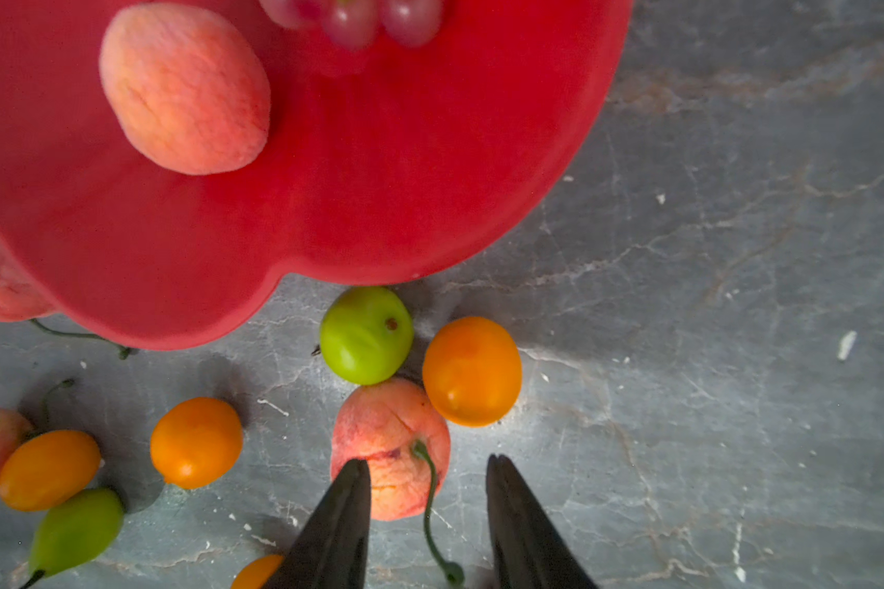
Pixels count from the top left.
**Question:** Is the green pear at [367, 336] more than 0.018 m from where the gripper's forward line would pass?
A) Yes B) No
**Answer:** A) Yes

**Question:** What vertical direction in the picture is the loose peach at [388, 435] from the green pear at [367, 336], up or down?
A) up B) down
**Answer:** B) down

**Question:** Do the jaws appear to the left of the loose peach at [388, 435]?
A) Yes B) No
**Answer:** B) No

